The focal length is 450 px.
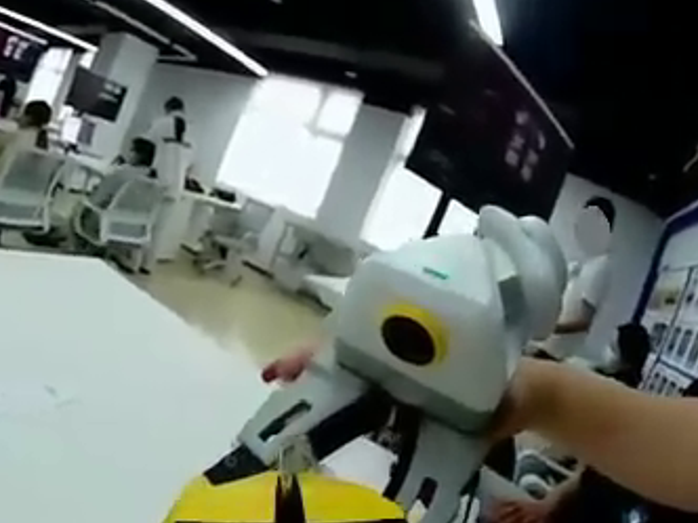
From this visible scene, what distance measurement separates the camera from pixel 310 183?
5.520 meters

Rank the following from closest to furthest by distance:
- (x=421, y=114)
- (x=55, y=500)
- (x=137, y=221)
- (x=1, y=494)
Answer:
(x=1, y=494), (x=55, y=500), (x=137, y=221), (x=421, y=114)

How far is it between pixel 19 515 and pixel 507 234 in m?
0.474

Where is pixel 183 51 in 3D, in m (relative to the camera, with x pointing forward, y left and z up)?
(5.782, 2.366, 3.165)

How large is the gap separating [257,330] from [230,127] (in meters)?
3.303

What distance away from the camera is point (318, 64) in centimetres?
517.5

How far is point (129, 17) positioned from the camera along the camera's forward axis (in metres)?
4.888

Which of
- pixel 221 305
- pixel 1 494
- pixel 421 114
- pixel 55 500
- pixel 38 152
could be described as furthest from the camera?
pixel 421 114

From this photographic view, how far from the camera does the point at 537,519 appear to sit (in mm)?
866

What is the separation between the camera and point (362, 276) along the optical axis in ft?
0.522

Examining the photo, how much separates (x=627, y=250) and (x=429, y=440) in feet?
15.823

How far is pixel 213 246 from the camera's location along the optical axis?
478.4cm

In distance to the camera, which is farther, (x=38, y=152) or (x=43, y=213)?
(x=43, y=213)

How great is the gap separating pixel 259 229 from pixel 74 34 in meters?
4.301

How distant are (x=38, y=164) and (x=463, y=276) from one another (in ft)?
9.148

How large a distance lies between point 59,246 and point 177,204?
1141 millimetres

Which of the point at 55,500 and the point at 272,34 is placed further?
the point at 272,34

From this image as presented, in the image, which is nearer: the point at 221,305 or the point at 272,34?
the point at 221,305

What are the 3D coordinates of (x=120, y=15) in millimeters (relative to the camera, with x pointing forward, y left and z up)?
(4808, 2980, 3404)

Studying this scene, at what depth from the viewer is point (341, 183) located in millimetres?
5407

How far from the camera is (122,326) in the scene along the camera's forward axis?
2.705 ft

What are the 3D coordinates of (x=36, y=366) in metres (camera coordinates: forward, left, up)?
(0.541, 0.468, -0.162)

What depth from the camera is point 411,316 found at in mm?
148
